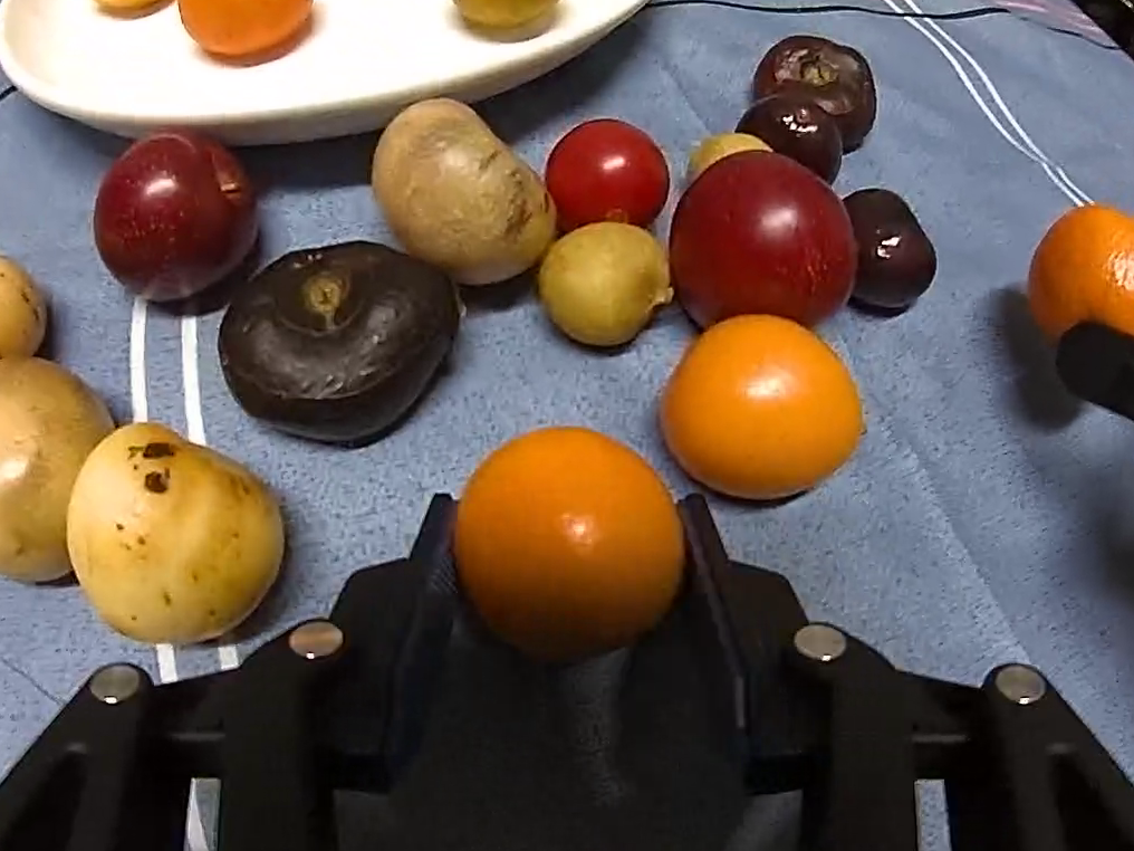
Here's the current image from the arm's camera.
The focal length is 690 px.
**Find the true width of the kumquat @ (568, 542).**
0.035 meters

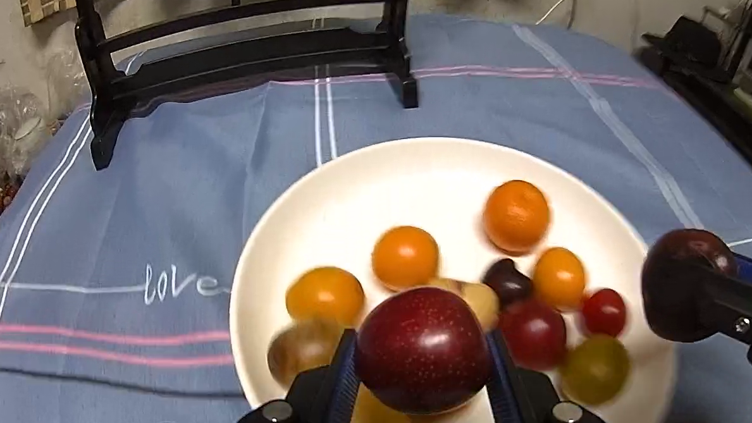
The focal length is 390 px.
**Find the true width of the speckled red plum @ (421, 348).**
0.036 meters

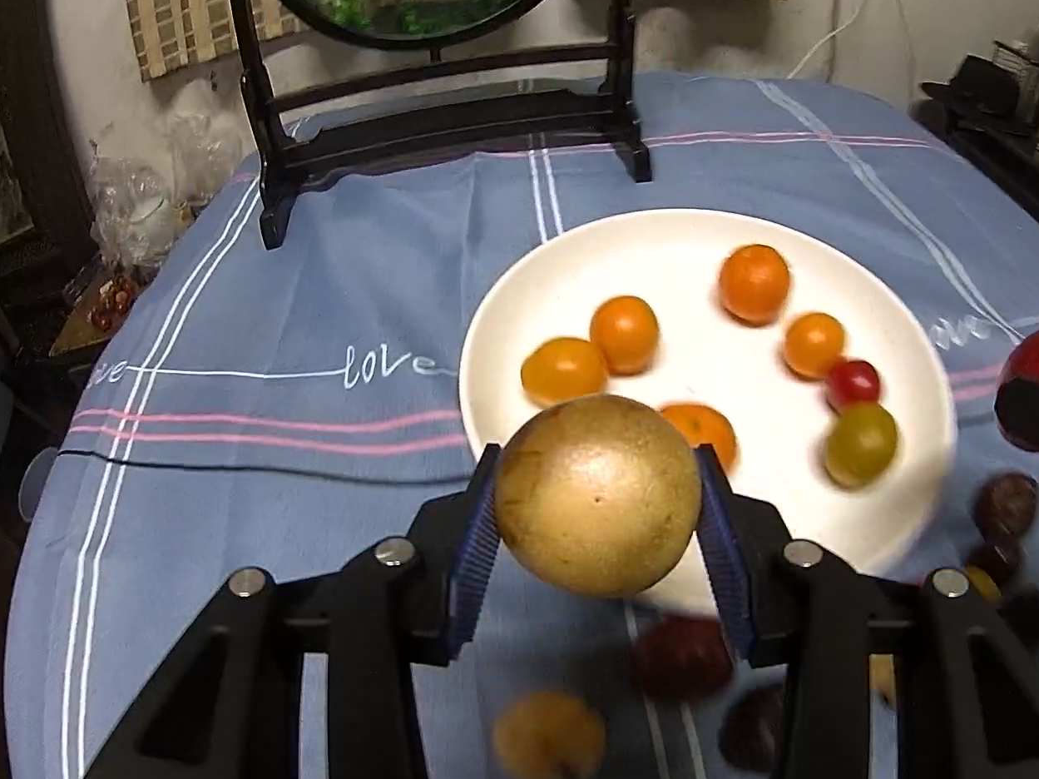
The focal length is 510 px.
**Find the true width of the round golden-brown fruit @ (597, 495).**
0.043 meters

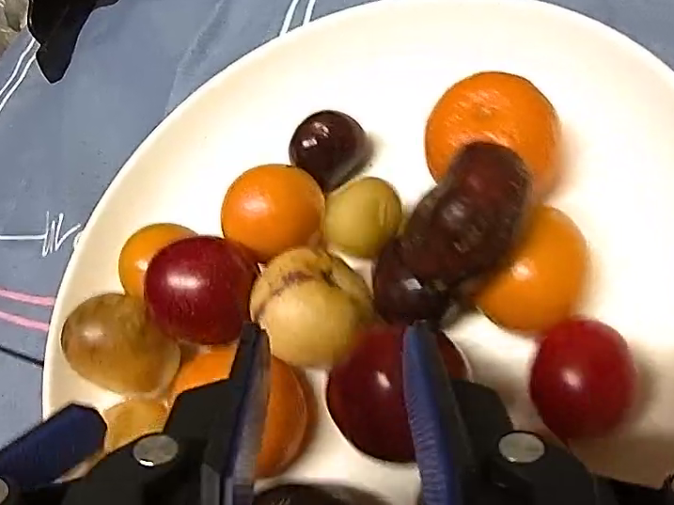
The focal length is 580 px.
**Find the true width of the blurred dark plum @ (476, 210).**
0.024 meters

